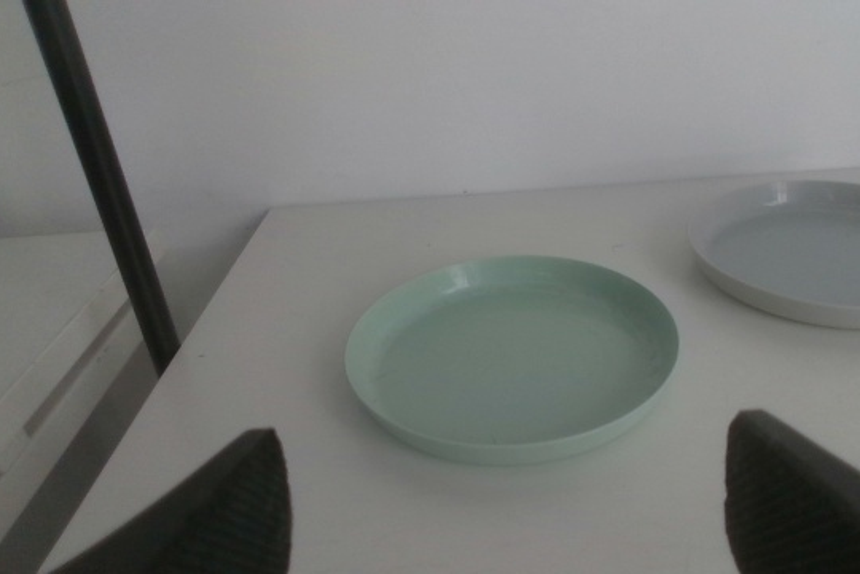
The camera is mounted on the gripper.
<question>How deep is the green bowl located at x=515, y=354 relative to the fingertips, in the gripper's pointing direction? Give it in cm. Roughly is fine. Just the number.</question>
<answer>29</answer>
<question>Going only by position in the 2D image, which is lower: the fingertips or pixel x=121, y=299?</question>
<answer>the fingertips</answer>
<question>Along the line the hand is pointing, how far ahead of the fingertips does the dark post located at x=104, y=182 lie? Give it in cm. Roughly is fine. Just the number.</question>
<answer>32</answer>
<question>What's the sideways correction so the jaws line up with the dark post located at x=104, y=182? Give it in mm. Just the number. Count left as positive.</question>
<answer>+232</answer>
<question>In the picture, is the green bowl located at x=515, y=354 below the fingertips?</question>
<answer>no</answer>
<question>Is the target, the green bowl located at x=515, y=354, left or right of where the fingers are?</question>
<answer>right</answer>
